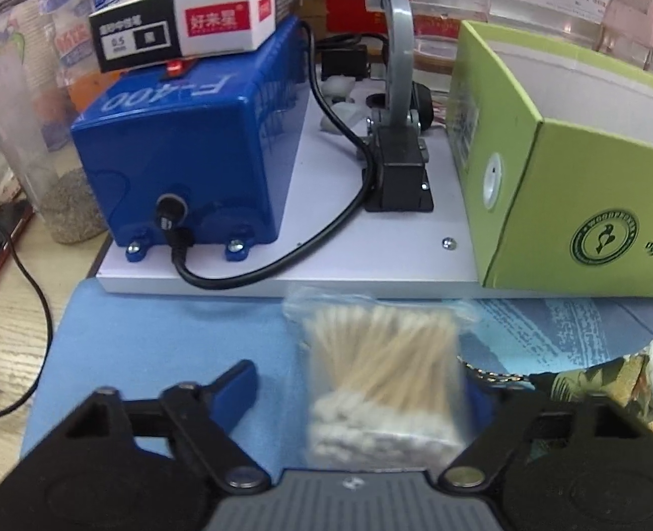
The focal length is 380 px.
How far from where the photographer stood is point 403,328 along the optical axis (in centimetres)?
14.2

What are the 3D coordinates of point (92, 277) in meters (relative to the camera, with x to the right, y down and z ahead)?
(-0.152, 0.006, 0.209)

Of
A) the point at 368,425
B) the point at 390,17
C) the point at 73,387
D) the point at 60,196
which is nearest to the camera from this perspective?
the point at 368,425

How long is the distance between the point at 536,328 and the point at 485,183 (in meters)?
0.08

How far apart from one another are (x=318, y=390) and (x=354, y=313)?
0.113 feet

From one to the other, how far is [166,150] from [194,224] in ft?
0.14

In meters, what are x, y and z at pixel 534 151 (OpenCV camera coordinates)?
(0.069, -0.039, 0.107)

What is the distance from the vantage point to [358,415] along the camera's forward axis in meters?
0.12

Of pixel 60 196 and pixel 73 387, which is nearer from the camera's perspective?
pixel 73 387

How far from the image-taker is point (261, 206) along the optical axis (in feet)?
0.56

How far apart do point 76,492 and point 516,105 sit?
16.7 cm

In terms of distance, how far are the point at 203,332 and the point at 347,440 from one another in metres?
0.09

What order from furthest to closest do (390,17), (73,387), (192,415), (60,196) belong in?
(60,196) > (390,17) > (73,387) > (192,415)

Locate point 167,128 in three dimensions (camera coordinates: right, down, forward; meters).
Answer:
(-0.068, -0.057, 0.140)

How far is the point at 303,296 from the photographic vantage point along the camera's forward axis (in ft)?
0.56

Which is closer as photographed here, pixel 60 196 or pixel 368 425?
pixel 368 425

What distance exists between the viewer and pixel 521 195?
12.1 cm

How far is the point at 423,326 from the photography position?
143mm

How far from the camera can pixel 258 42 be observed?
16.7 cm

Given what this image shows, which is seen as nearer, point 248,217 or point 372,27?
point 248,217

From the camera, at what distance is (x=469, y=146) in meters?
0.19

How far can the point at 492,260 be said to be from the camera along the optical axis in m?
0.15

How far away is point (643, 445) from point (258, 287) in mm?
164
